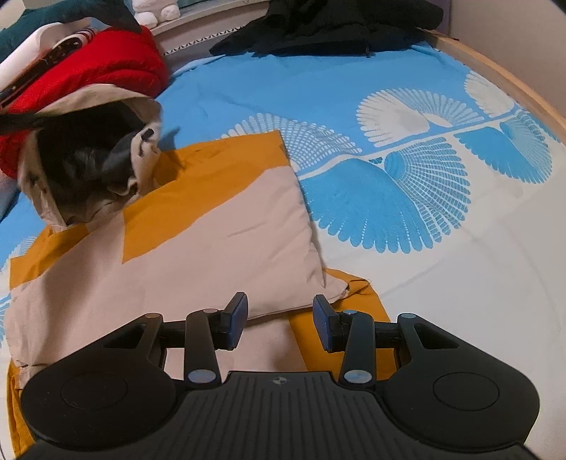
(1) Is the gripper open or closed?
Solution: The gripper is open.
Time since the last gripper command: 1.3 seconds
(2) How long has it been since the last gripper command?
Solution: It has been 1.3 seconds since the last gripper command.
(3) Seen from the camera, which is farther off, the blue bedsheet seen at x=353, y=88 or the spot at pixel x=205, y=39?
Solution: The spot at pixel x=205, y=39.
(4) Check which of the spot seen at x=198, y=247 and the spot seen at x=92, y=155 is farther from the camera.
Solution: The spot seen at x=92, y=155.
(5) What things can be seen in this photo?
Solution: There is a patterned blue and white sheet, an orange and beige cloth, a red puffy item, some dark fabric and a black gripper.
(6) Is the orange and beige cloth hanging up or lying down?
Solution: Lying down
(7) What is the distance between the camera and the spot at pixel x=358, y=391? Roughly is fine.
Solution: 5 centimetres.
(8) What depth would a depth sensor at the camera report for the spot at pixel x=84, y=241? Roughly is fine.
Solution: 32 centimetres.
